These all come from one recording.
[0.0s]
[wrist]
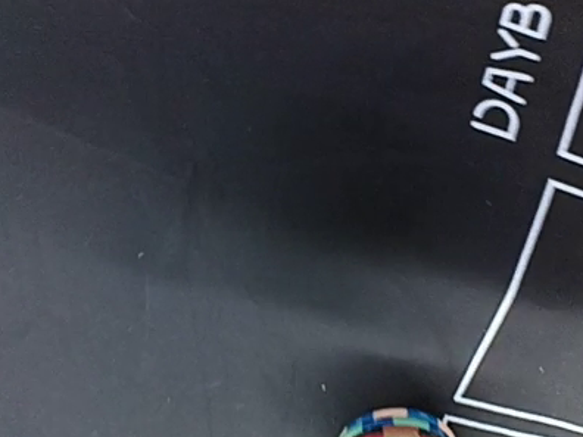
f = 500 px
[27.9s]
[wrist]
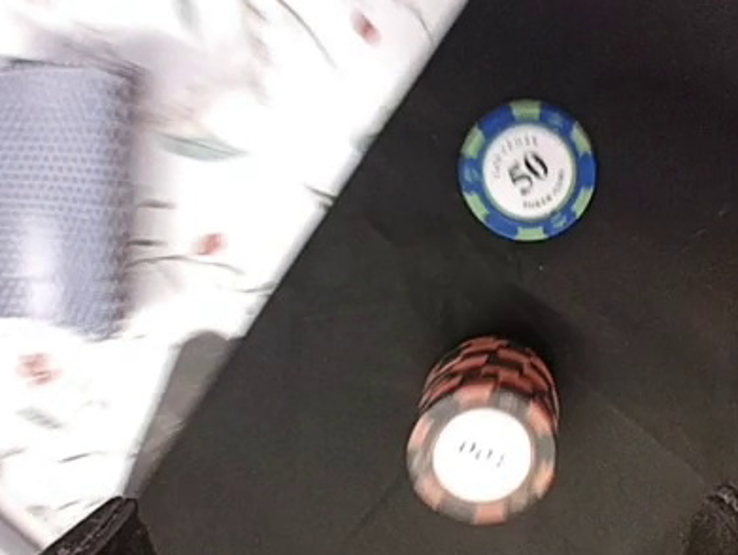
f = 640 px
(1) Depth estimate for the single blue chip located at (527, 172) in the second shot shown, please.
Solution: 180 millimeters.
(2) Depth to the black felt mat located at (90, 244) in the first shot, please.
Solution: Close to 144 millimeters.
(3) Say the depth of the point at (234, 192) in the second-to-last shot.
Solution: Looks like 130 millimeters.
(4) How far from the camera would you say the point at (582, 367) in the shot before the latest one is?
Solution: The depth is 125 millimeters.
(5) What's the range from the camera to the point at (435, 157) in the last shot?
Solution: 186 millimeters, roughly.
